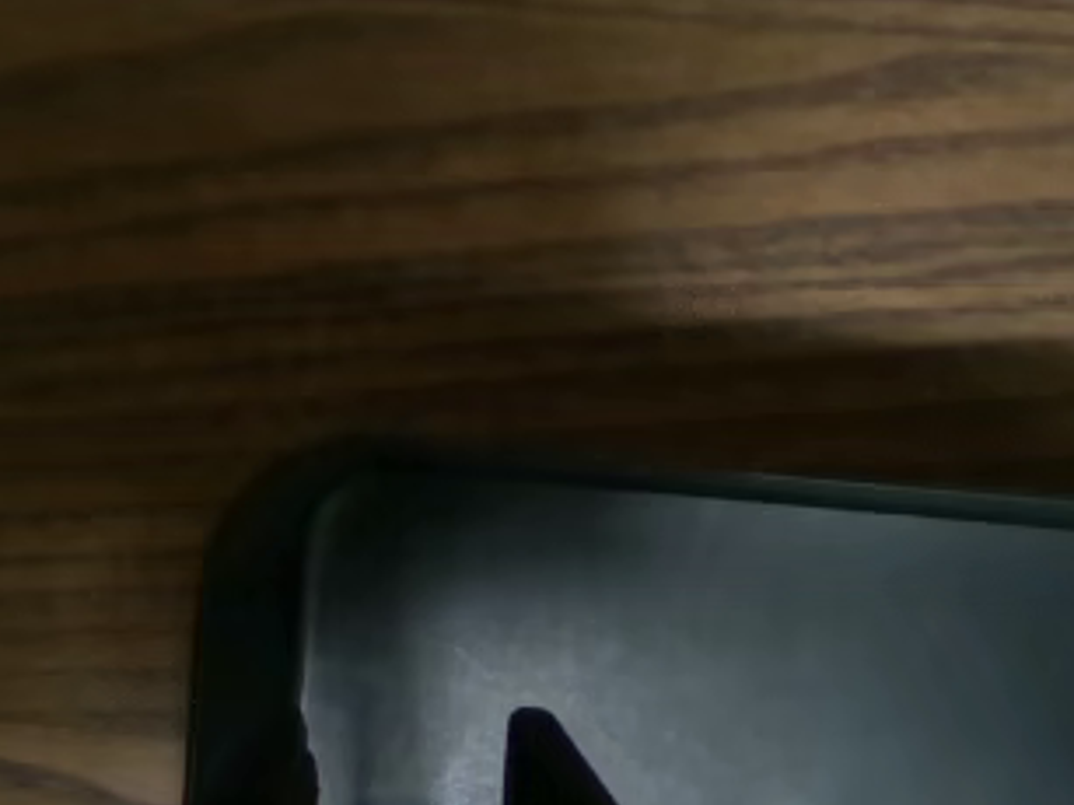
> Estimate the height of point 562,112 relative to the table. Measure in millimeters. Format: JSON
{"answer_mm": 0}
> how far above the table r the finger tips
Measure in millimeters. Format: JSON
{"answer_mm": 92}
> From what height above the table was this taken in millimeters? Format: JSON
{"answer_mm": 189}
